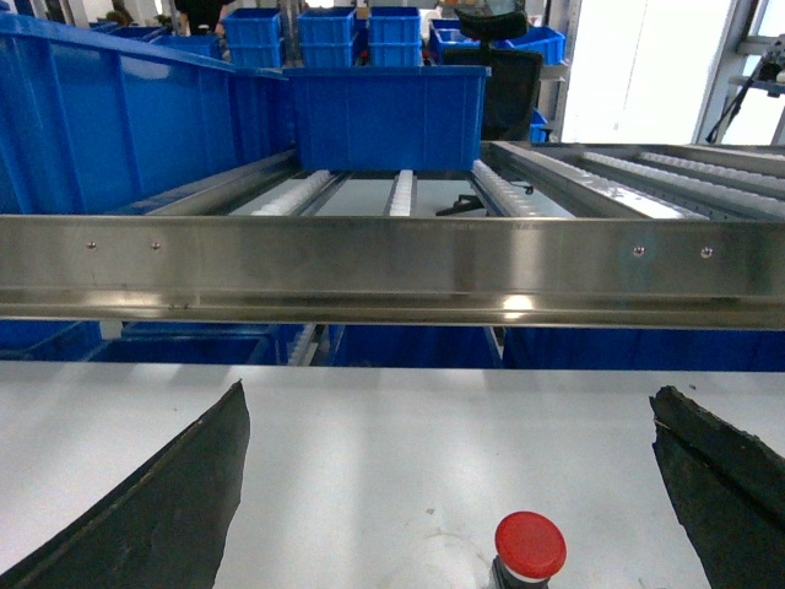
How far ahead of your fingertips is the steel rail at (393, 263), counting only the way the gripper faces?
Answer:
approximately 297 millimeters
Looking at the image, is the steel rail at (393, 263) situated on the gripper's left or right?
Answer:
left
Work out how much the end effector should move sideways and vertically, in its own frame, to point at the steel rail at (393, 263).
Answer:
left: 16 millimeters, down: 110 millimeters
